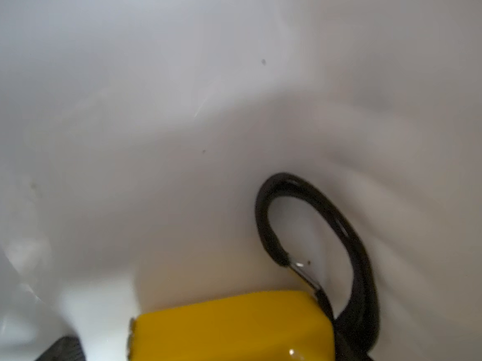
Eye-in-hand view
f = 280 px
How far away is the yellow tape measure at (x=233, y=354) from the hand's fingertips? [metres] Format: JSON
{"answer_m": 0.02}
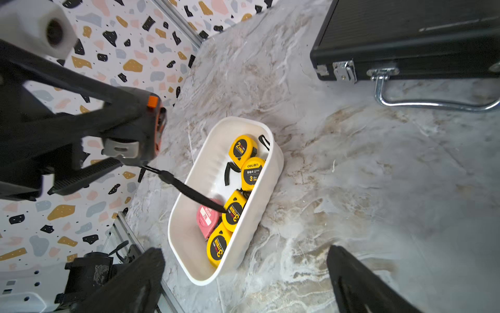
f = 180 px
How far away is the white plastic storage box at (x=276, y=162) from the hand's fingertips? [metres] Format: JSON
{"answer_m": 0.18}
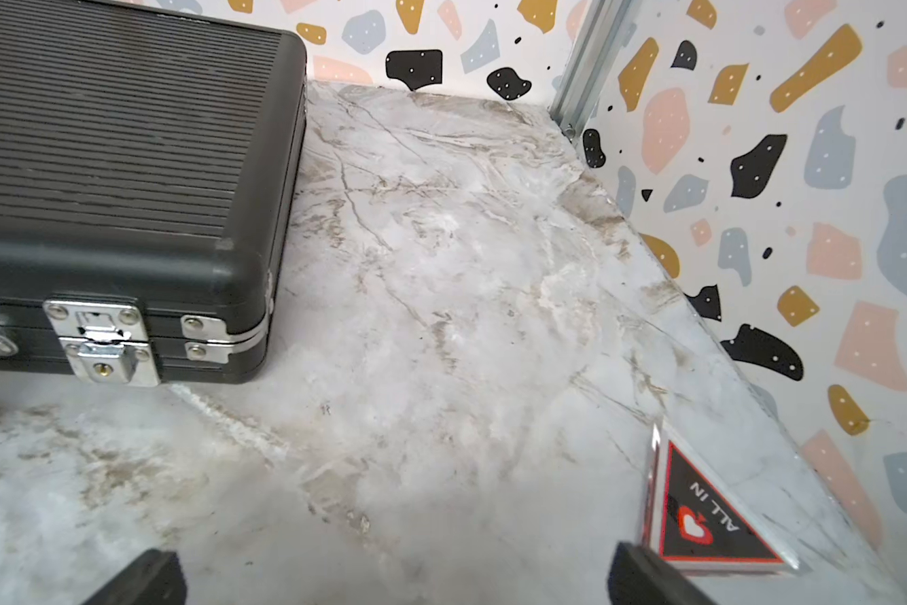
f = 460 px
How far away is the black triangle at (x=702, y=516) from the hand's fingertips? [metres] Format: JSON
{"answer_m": 0.16}
